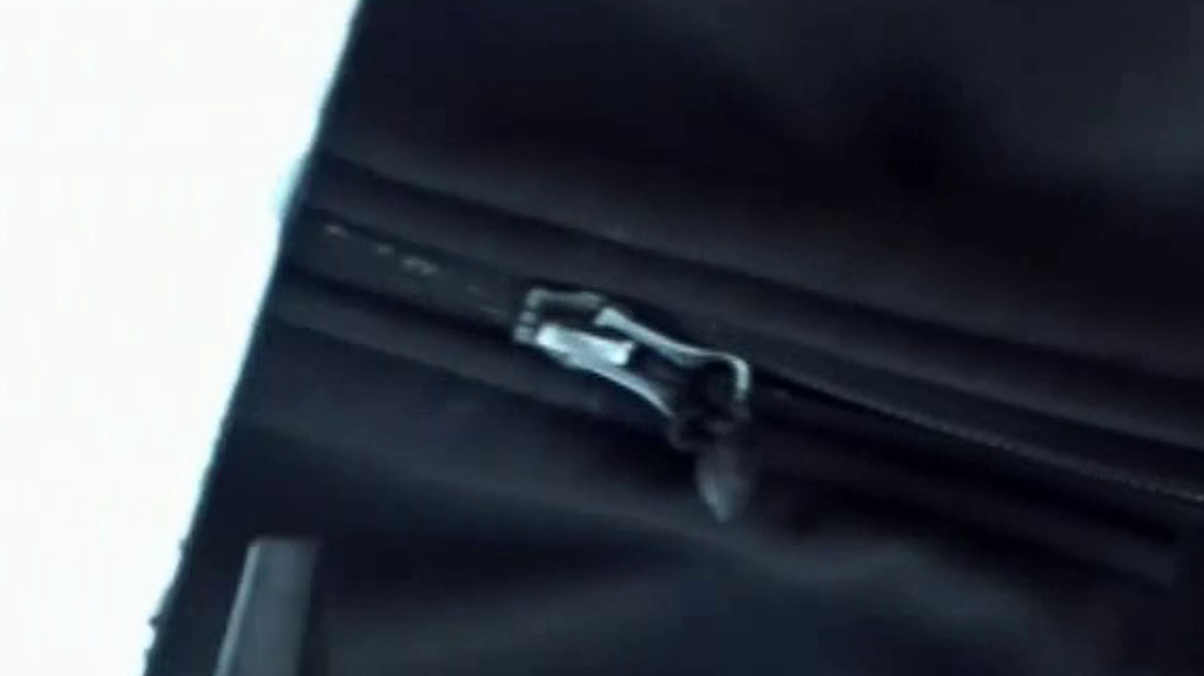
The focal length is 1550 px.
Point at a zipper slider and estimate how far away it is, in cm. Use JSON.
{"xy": [577, 326], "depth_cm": 19.2}
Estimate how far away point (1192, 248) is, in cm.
17.9
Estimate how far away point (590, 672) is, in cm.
21.2
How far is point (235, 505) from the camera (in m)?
0.207
